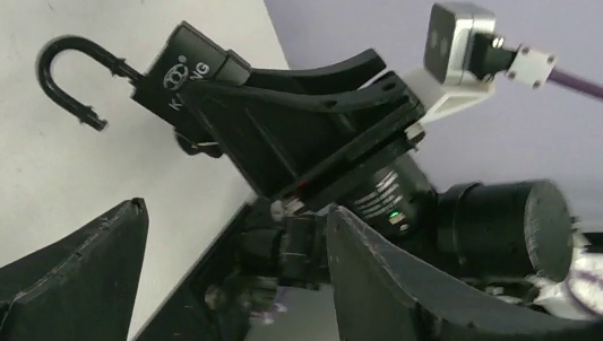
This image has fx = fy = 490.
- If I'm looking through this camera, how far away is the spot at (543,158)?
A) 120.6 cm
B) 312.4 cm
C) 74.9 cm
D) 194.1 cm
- C
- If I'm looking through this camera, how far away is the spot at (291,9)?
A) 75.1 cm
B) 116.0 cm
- A
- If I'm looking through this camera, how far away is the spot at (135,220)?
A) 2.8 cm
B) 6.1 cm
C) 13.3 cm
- C
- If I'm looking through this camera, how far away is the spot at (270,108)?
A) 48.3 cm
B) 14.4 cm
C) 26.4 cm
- C
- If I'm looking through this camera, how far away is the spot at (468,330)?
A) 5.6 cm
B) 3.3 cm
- A
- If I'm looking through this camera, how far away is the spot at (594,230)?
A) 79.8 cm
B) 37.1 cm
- A
